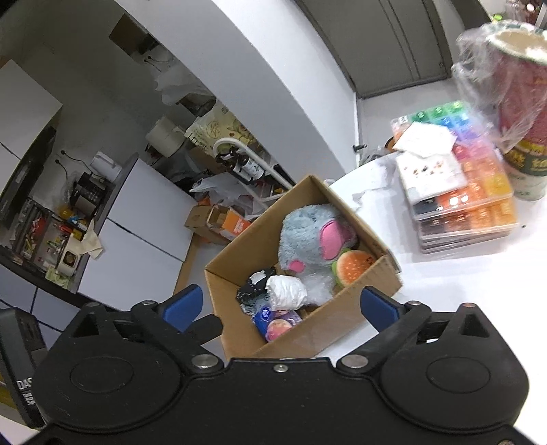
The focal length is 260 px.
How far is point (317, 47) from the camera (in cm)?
118.6
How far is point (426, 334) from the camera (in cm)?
7.5
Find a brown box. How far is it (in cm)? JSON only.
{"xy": [196, 221], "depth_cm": 152.6}
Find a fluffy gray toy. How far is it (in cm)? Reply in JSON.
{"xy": [316, 233], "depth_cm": 28.4}
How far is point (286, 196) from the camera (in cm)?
32.6
